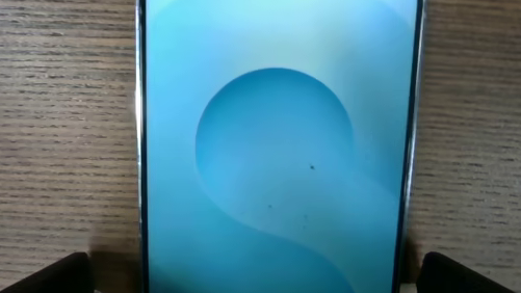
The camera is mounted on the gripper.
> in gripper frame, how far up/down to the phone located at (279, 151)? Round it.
3 cm up
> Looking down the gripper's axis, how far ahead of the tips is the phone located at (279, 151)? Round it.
1 cm
